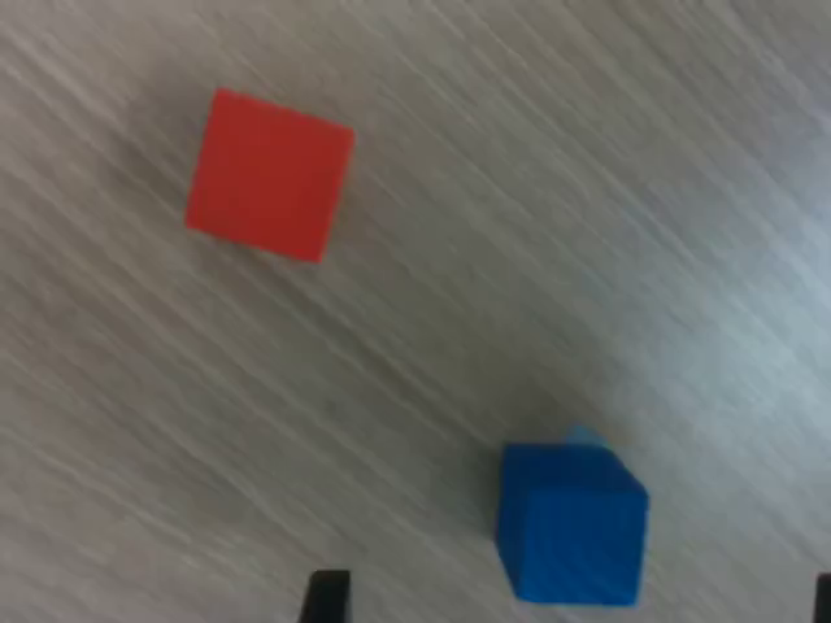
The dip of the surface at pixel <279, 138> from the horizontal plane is 2 degrees.
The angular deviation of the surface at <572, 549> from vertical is 89 degrees.
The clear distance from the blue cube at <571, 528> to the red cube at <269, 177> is 6.1 cm.
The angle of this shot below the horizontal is 78 degrees.
